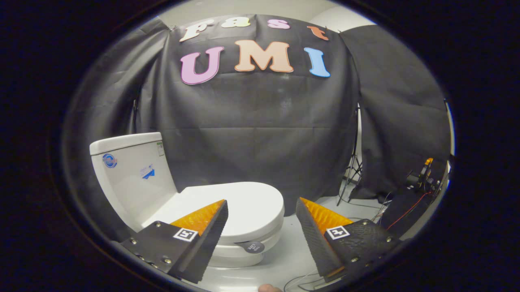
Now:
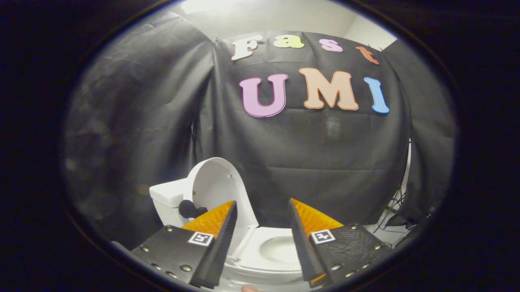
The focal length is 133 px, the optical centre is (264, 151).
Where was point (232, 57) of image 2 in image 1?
[180, 39]
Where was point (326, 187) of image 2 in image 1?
[261, 147]
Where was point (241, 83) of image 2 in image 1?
[182, 58]
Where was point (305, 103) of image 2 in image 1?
[236, 67]
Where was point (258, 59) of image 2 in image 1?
[202, 38]
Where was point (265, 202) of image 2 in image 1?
[203, 168]
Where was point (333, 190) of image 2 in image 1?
[270, 149]
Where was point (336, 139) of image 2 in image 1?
[267, 98]
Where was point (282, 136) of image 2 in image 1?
[213, 99]
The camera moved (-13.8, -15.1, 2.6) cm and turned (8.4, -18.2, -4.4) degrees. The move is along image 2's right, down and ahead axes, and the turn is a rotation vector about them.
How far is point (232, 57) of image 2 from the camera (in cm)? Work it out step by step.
Same point in image 1: (180, 39)
Lens distortion: too large to triangulate
Estimated depth ≈ 75.6 cm
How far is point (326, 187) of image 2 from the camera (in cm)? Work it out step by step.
Same point in image 1: (261, 147)
Lens distortion: too large to triangulate
Estimated depth ≈ 68.1 cm
